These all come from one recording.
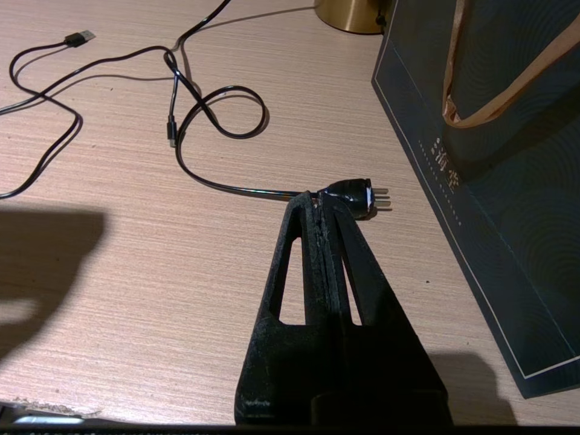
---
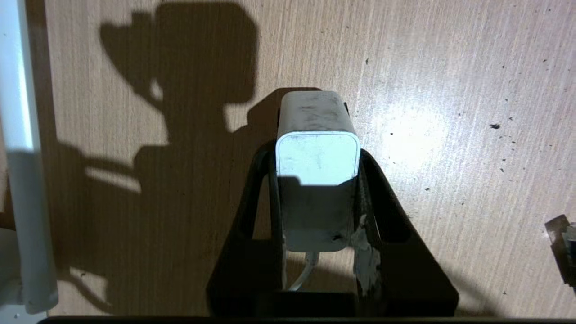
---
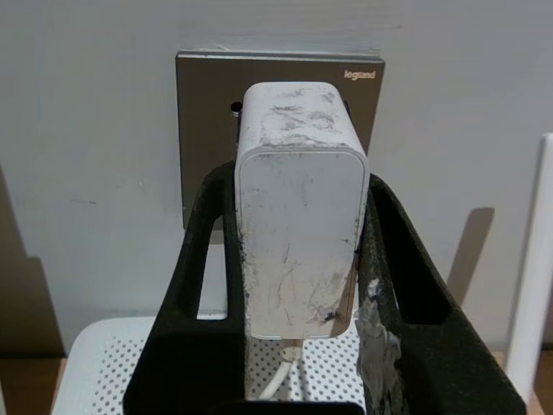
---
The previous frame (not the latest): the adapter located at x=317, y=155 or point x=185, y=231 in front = The adapter located at x=317, y=155
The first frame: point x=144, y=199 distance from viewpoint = 338mm
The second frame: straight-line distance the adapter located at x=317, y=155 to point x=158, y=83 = 95mm
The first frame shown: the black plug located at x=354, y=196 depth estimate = 327mm
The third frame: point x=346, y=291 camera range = 120mm
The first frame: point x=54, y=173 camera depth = 347mm
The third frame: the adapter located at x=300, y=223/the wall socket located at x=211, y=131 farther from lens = The wall socket
